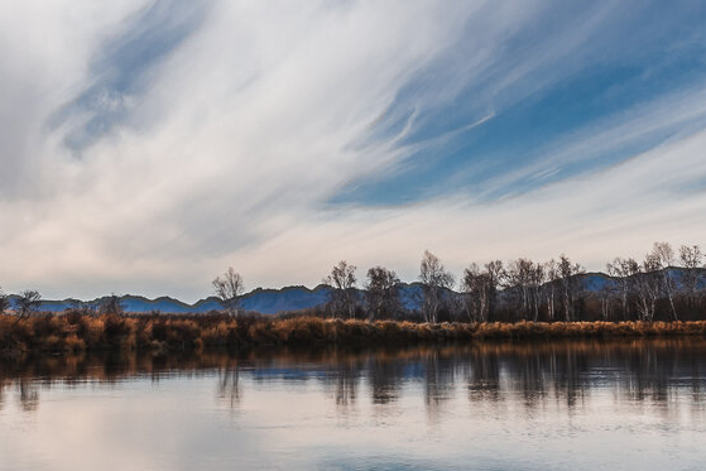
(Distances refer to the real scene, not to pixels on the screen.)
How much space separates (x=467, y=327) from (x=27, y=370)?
3589 centimetres

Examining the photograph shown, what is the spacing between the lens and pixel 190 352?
34.8 meters

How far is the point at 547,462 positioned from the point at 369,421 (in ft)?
11.9

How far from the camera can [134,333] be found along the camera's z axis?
39.1 meters

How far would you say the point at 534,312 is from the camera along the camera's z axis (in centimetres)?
7875

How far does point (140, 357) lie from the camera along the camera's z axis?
101ft

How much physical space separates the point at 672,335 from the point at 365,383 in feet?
129

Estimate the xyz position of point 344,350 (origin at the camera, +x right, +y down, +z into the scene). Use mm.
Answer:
(-490, 5357, 35221)

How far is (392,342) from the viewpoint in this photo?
43146 mm

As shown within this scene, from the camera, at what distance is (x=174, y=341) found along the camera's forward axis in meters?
39.5

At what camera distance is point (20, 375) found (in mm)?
21012

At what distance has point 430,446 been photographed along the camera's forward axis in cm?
860

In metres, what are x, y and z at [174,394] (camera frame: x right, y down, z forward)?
(-3.61, 3.21, 15.07)

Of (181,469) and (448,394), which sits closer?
(181,469)

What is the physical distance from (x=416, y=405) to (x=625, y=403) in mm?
3382

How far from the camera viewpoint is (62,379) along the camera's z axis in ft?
63.6

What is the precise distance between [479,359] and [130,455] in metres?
19.9

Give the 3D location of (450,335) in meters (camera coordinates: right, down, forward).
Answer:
(6.30, 6.58, 50.23)

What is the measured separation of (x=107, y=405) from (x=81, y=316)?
27186mm
